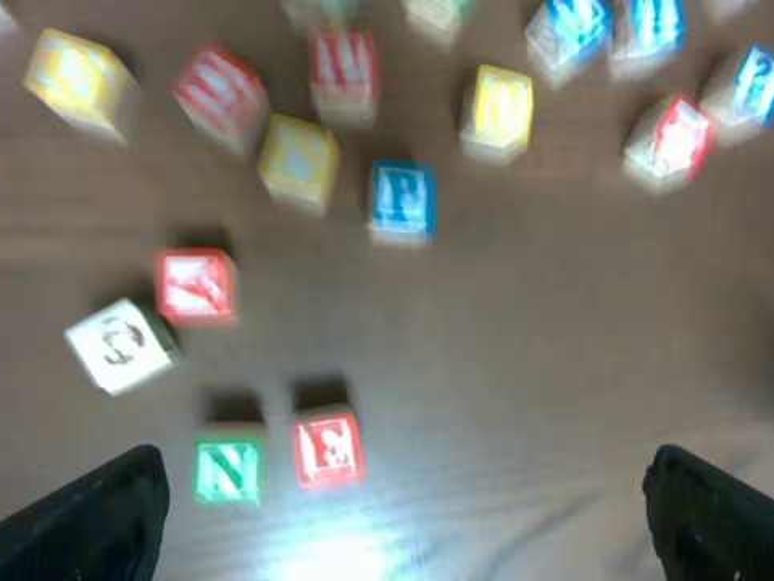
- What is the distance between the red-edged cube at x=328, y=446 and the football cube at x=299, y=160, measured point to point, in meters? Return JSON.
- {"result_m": 0.135}
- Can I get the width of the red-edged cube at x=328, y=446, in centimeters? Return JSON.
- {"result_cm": 3.0}
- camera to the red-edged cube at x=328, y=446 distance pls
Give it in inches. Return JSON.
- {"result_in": 9.7}
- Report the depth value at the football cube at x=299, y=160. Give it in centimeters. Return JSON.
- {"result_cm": 24.6}
